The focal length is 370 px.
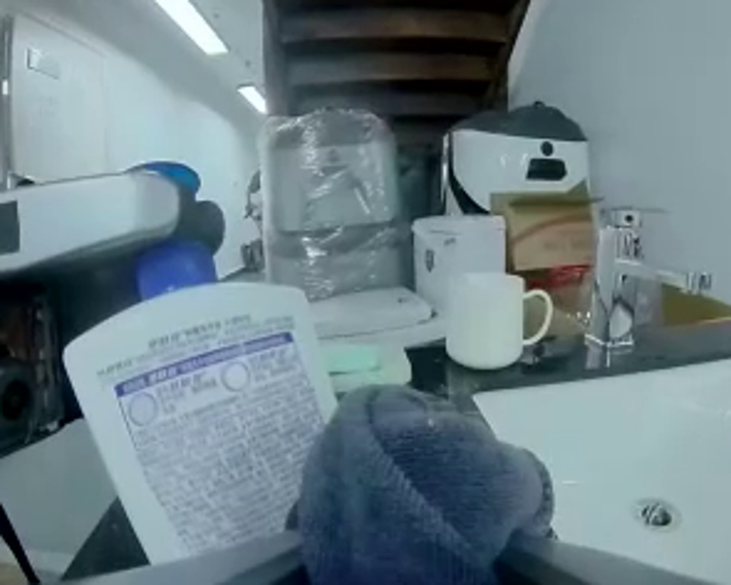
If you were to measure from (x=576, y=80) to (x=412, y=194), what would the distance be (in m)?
0.999

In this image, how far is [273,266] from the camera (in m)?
1.439

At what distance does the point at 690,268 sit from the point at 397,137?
1890 millimetres

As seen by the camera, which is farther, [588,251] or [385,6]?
[385,6]

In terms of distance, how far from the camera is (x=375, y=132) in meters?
1.368

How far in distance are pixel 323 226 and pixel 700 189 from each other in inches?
48.68

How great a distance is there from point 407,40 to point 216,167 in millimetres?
3216

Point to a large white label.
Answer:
(204,420)

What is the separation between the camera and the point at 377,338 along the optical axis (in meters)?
1.012

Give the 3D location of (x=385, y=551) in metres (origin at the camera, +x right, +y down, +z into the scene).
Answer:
(0.003, 0.054, 0.067)

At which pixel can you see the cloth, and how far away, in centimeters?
(415, 494), 7.0 centimeters

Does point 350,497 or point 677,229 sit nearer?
point 350,497

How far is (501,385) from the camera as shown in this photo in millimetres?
351

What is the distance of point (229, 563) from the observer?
0.225 ft

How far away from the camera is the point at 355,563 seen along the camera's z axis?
6.8 centimetres

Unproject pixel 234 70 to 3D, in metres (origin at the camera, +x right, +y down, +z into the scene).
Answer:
(-1.468, -2.441, 3.865)

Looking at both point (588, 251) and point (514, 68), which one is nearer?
point (588, 251)

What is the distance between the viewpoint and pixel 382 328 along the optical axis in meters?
1.020

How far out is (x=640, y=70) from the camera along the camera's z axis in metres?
1.014
